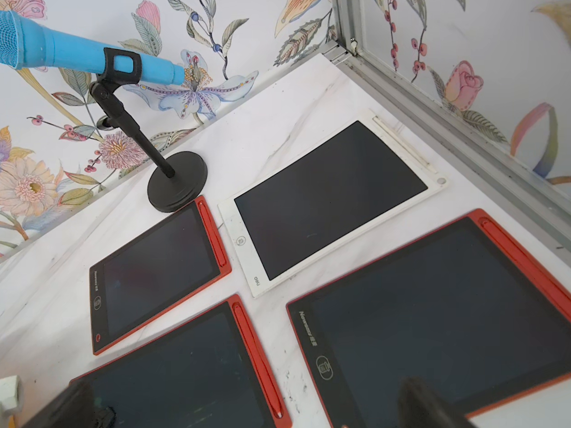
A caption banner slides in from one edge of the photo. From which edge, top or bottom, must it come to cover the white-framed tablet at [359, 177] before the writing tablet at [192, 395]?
top
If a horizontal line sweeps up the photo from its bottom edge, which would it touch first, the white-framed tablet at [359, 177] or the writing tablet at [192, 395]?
the writing tablet
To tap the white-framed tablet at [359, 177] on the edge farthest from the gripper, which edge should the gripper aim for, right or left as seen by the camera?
right
